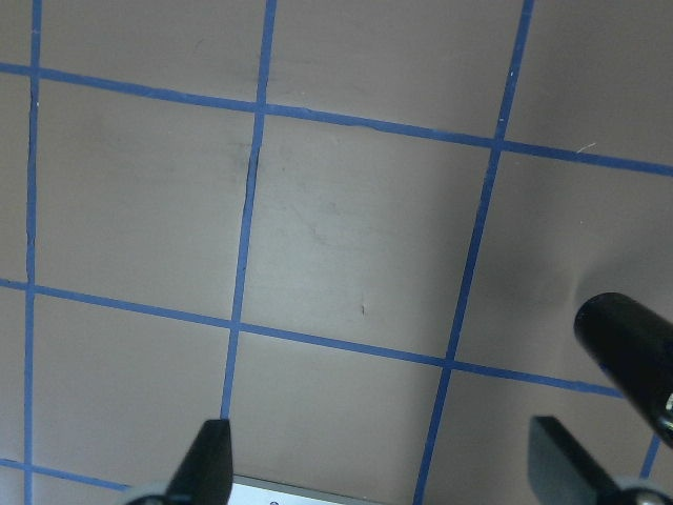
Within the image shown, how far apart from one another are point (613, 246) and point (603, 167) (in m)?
0.081

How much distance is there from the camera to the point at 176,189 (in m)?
0.519

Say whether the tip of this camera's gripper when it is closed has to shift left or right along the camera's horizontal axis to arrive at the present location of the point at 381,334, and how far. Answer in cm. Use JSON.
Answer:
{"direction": "right", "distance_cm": 3.2}

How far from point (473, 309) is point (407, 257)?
9.1cm

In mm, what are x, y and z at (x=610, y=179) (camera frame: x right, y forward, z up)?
(266, 481, 71)

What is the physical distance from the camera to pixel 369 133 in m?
0.491

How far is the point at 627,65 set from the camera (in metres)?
0.459

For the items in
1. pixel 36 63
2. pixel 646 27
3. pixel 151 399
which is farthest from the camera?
pixel 151 399

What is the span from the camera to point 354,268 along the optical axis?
0.521 m

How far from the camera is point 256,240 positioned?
1.716 feet

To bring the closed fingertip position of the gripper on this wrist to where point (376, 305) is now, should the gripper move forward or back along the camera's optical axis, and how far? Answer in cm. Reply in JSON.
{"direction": "forward", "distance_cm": 36.7}

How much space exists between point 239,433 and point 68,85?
1.399 feet

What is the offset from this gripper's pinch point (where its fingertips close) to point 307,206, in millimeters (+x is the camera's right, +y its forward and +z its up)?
(-47, 351, 106)

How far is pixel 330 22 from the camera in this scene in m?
0.472

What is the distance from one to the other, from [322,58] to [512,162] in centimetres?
21.5

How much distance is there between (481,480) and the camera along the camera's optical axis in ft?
1.839

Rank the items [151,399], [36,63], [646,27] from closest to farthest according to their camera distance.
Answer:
[646,27] → [36,63] → [151,399]

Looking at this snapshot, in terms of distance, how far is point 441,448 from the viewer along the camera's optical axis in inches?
21.90

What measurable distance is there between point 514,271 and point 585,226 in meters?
0.082

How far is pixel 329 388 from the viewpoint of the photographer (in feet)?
1.812

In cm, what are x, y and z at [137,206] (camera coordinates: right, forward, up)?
(-22.1, 52.6, 4.8)

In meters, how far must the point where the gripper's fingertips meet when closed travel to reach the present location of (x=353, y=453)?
0.443

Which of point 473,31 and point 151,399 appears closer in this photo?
point 473,31

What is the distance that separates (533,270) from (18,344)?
593mm

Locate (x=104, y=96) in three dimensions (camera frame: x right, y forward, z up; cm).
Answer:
(-24.6, 50.5, 16.1)

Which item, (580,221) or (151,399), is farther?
(151,399)

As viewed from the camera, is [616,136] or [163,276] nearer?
[616,136]
